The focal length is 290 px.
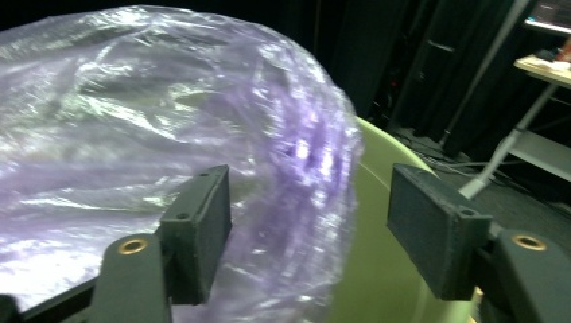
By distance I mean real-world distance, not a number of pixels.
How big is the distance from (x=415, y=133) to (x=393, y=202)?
2.189m

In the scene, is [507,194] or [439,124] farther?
[439,124]

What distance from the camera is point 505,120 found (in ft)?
5.527

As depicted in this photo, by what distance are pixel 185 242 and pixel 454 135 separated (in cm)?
214.6

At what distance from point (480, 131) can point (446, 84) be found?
361 mm

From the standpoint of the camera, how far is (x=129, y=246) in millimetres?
60

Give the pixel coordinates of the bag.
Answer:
[167,135]

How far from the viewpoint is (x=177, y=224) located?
0.210ft

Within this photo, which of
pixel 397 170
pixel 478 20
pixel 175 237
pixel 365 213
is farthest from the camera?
pixel 478 20

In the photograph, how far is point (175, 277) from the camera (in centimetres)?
6.6

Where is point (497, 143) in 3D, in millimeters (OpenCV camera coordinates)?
(1256, -107, 1716)

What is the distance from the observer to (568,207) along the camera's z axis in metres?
1.620

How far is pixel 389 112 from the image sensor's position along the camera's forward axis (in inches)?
66.54

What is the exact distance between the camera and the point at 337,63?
1.484 meters

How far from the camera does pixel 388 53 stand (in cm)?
139.4

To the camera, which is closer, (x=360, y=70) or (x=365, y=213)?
(x=365, y=213)

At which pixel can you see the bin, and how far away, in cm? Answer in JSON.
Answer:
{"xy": [371, 236], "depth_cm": 23.4}

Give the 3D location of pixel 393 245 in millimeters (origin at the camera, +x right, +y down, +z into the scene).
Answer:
(79, 61, 212)
